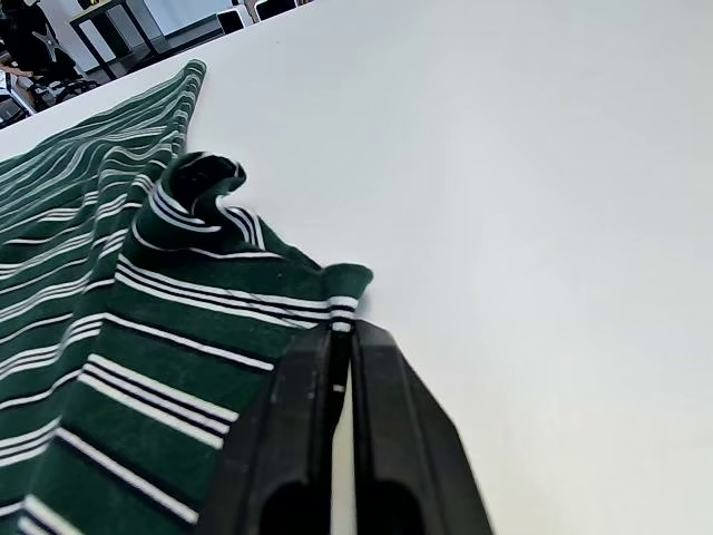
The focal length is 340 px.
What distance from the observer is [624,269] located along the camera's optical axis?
0.10m

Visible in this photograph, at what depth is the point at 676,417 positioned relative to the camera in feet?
0.26

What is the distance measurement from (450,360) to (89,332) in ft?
0.43

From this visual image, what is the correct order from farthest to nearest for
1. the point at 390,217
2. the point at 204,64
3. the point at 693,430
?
the point at 204,64 > the point at 390,217 > the point at 693,430

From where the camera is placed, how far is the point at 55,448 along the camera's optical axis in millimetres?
104

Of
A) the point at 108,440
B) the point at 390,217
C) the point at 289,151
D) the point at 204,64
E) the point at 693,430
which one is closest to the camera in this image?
the point at 693,430

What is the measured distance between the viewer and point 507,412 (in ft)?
0.29

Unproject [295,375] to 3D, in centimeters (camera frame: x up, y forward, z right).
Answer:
(-1.8, 7.1, -1.2)

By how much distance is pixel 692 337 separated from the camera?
0.288 feet

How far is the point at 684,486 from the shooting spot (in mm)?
71

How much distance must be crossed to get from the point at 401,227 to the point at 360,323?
63 mm

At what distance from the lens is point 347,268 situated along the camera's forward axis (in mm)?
116

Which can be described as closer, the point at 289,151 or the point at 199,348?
the point at 199,348

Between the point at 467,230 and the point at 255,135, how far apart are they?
0.18m

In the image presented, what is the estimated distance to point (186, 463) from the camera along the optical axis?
0.09 metres

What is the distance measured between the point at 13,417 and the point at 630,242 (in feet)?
0.74

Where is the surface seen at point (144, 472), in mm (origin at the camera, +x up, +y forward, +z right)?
(-51, 95, -59)

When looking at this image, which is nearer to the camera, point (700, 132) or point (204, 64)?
point (700, 132)

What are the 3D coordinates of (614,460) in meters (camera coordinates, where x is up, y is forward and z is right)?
(-0.039, 0.077, 0.060)

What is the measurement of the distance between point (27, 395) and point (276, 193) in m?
0.14

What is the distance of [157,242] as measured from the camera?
0.457ft

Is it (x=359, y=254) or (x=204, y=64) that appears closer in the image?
(x=359, y=254)

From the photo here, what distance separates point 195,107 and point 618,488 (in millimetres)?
360
